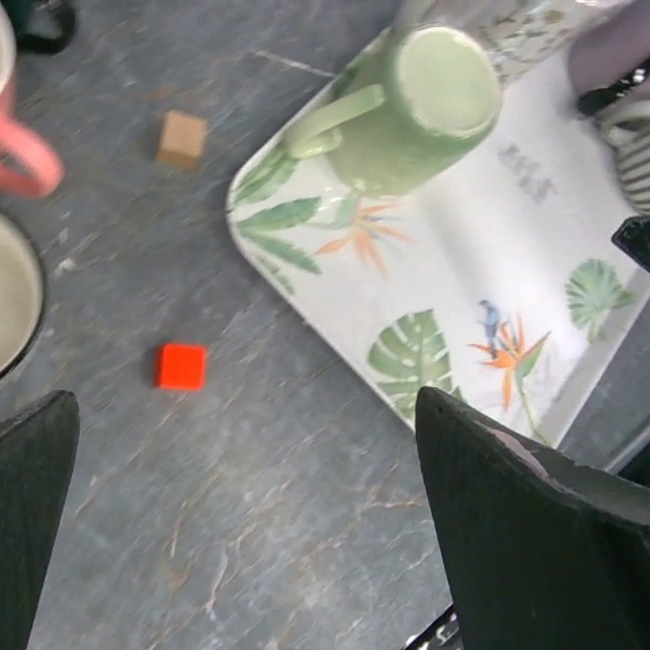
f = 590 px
**Which edge of the image, left or right, is the green mug at pixel (416, 109) closer to than the gripper is?**
right

**Turned upside down by a half turn, would the image show the leaf-print tray at pixel (463, 283) in its left half?**
yes

